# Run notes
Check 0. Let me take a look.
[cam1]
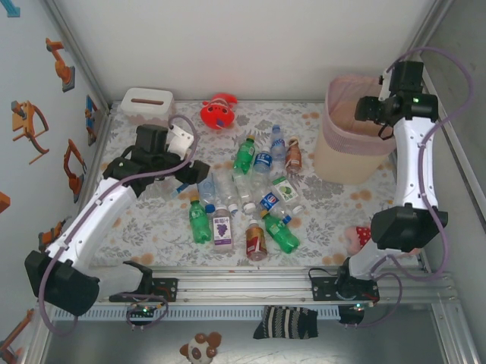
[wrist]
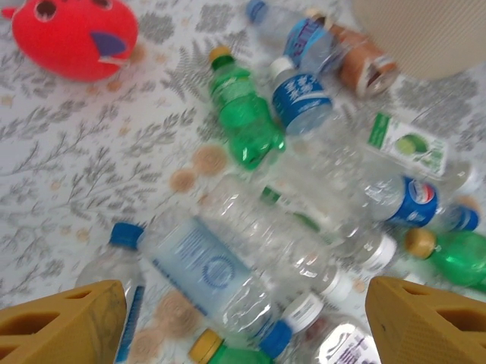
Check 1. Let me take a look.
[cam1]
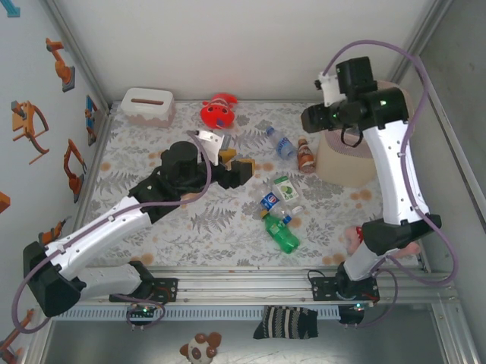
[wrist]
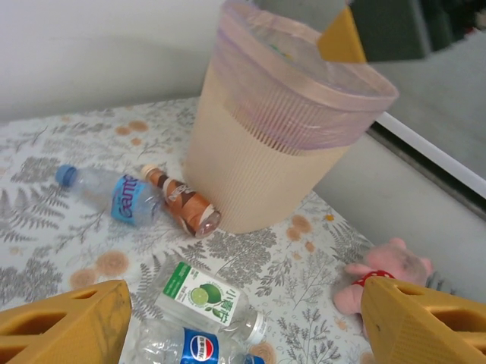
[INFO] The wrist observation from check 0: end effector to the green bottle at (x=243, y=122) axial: 0.260 m
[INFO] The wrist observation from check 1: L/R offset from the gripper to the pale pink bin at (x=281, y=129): right 0.046 m
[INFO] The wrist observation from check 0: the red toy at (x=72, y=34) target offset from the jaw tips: left 0.178 m, then up 0.079 m, then forward 0.271 m
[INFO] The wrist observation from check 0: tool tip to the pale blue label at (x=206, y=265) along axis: 0.137 m
